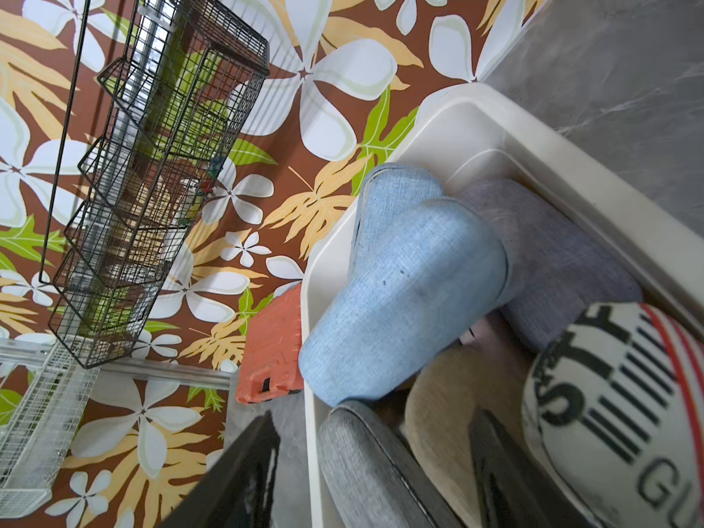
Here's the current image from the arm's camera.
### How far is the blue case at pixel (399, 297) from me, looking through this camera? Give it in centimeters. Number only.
14

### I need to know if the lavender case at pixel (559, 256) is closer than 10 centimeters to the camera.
no

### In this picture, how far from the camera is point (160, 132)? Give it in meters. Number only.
0.45

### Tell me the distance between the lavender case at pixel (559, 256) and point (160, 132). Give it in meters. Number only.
0.52

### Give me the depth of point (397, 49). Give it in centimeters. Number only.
43

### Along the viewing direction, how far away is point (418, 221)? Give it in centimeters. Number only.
14

